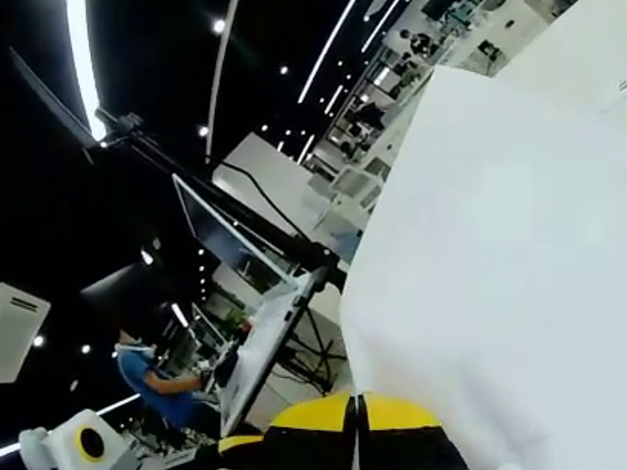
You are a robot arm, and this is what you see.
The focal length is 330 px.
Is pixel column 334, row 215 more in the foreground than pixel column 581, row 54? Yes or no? no
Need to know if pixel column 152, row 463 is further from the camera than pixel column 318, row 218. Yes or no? no
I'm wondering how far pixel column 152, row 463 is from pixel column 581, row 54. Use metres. approx 0.76 m
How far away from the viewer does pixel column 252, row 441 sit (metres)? About 0.21 m from the camera.
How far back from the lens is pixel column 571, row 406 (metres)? It's roughly 0.12 m from the lens.
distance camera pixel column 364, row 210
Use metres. About 3.44 m.
